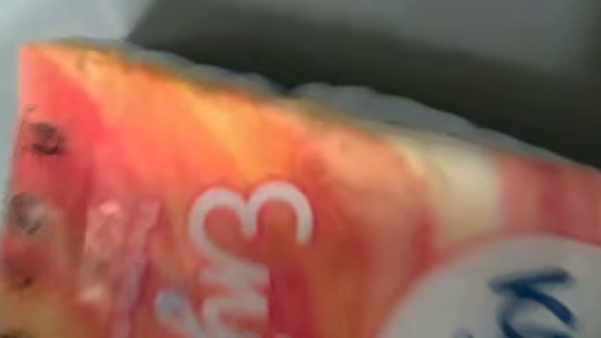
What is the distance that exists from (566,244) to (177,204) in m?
0.040

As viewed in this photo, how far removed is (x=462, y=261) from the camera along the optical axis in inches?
2.91

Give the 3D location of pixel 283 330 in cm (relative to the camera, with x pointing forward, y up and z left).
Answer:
(7.7, -1.7, 0.2)

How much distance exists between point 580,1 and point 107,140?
0.061m

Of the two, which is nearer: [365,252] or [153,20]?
[365,252]

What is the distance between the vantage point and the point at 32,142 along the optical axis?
78 mm

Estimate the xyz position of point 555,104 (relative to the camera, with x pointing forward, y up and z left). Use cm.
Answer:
(9.5, 0.8, -3.3)

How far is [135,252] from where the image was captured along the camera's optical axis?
0.079m

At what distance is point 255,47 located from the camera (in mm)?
101

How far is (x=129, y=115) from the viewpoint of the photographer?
0.251 feet

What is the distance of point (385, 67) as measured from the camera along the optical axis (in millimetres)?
98

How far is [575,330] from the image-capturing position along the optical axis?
73 mm

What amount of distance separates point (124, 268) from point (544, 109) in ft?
0.187

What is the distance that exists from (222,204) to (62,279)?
21mm

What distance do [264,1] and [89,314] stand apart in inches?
1.88

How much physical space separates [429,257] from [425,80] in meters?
0.032

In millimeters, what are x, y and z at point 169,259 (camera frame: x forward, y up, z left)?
(78, -10, 14)

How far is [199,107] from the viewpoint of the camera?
75 millimetres

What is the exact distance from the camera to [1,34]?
10.6 cm

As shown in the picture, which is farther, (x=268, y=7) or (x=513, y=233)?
(x=268, y=7)

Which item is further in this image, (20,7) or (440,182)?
(20,7)
